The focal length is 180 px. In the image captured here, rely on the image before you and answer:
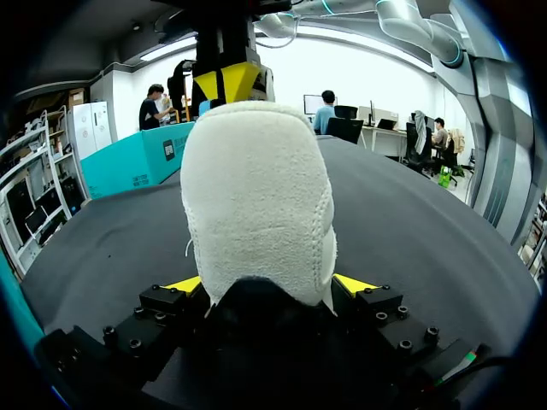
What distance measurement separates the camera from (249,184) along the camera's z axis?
0.198ft

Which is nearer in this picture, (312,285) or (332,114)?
(312,285)

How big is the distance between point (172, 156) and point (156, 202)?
0.746 feet

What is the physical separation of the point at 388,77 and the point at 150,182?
4.246 metres

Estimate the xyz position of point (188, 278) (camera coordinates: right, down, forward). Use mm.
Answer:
(-73, 60, 137)

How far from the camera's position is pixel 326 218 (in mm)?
66

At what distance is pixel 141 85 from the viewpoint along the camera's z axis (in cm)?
221.2

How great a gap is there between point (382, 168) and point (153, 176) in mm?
549

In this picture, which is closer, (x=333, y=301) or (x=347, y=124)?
(x=333, y=301)

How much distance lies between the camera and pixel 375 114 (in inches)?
105.01

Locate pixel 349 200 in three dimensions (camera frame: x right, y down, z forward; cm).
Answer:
(11.2, -1.3, 24.2)

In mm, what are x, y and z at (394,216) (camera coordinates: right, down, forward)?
(159, 9, 196)

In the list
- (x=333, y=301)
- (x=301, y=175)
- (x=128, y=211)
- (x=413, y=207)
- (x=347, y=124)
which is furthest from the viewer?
(x=347, y=124)

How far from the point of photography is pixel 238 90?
0.098m

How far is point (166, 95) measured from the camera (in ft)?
7.972

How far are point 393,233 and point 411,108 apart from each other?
450.0 cm

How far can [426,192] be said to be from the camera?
250mm

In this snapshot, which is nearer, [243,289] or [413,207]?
[243,289]

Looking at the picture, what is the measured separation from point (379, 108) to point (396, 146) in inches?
39.47

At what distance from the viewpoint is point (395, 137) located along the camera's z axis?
3074 mm

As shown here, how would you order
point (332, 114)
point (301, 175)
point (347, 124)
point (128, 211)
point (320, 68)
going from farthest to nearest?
point (320, 68) → point (332, 114) → point (347, 124) → point (128, 211) → point (301, 175)

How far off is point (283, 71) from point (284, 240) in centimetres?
332.3

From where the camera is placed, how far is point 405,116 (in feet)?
9.066
